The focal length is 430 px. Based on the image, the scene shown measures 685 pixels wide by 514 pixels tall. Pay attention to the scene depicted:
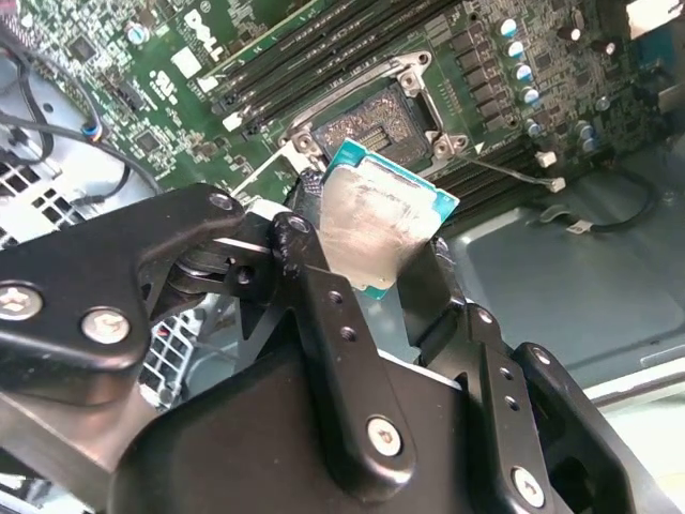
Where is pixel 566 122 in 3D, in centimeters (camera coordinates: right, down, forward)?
(13.8, -8.1, 25.6)

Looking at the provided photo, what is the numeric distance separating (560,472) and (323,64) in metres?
0.22

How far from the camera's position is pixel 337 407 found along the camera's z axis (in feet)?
0.21

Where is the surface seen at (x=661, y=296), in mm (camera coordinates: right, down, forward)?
(150, 19, 196)

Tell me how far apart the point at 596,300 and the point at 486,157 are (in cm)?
10.8

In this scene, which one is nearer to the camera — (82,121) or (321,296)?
(321,296)

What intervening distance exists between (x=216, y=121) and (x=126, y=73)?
0.06 metres

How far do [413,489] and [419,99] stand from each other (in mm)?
226

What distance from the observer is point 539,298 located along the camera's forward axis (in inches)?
9.18

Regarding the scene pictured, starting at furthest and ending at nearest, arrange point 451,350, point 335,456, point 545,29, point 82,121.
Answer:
point 82,121
point 545,29
point 451,350
point 335,456

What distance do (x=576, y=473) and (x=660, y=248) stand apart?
0.17m

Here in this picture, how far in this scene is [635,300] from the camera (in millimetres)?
202

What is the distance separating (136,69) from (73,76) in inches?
1.49

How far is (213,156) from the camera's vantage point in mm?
271

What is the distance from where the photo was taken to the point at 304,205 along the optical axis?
13.4 centimetres

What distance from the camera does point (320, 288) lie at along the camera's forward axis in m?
0.09

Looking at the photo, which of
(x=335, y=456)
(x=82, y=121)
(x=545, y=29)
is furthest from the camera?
(x=82, y=121)

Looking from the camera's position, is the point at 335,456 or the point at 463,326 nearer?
the point at 335,456

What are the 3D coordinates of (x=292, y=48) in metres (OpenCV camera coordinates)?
(-0.026, -0.112, 0.230)

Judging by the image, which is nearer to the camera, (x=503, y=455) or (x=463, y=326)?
(x=503, y=455)

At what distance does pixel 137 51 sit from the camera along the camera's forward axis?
23.5 centimetres

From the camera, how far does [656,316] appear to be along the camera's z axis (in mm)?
190

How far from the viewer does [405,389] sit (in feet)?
0.27
